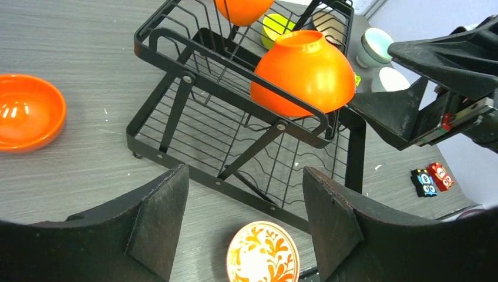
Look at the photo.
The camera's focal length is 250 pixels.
Side offset from my fingertips to the orange bowl at pixel (32, 99)? I need it in inches.

12.1 inches to the left

How far does the hand need to go straight ahead to be even with the orange bowl at pixel (32, 99)? I need it in inches.

7.7 inches

